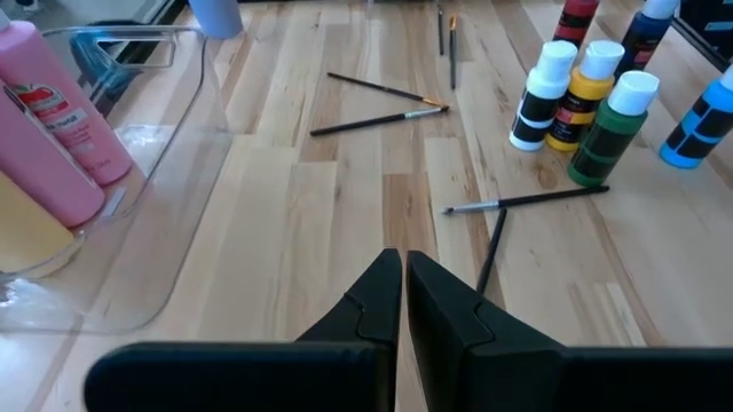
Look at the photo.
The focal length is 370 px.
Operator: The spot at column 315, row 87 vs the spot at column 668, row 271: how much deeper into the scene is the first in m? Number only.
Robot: 0.169
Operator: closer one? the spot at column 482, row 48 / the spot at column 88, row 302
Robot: spot at column 88, row 302
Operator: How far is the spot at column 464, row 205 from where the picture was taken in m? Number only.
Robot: 0.323
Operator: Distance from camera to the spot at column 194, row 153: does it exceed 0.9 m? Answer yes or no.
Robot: No
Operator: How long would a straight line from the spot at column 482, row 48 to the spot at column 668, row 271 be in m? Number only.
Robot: 0.343
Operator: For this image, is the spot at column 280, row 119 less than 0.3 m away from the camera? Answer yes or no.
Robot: No
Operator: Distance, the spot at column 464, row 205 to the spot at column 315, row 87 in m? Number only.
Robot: 0.241
